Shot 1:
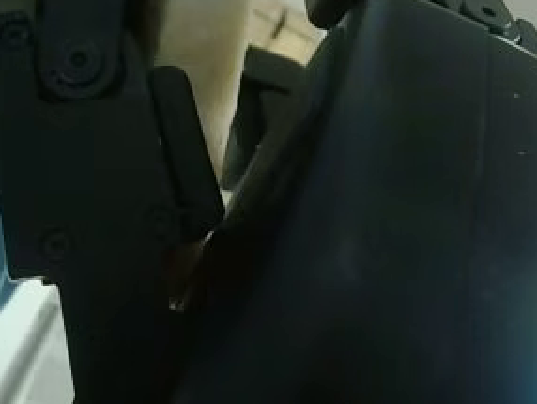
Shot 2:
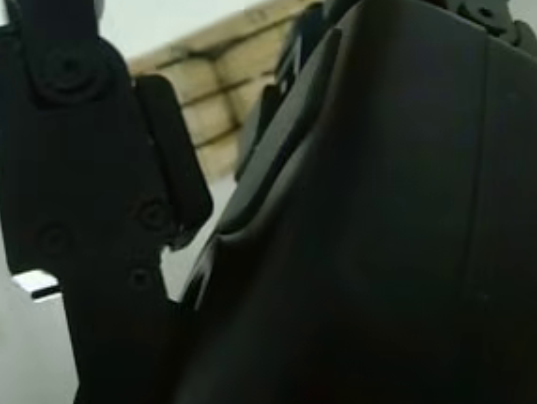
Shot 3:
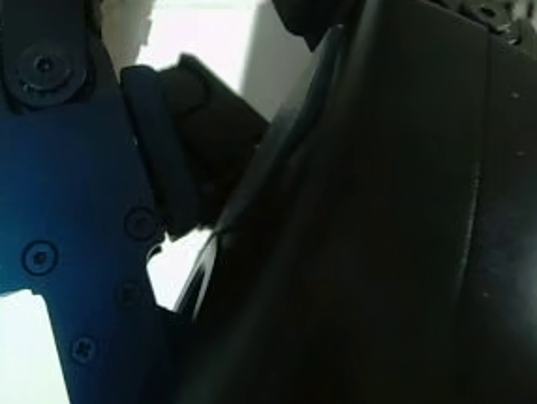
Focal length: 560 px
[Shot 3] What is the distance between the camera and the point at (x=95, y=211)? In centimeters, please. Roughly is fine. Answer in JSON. {"result_cm": 7}
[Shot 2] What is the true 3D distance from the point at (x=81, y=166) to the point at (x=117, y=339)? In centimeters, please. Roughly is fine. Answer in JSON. {"result_cm": 2}
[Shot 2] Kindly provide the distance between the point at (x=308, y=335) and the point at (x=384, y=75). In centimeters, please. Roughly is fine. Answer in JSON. {"result_cm": 3}
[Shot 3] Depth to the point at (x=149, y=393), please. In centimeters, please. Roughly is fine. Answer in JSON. {"result_cm": 7}
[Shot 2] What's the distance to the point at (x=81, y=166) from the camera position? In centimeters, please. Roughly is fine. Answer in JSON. {"result_cm": 7}
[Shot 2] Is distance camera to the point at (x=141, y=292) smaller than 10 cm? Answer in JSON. {"result": true}
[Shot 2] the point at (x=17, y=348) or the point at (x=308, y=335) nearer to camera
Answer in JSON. {"result": "point at (x=308, y=335)"}
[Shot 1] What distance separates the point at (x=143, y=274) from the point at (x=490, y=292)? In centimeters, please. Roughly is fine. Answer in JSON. {"result_cm": 4}
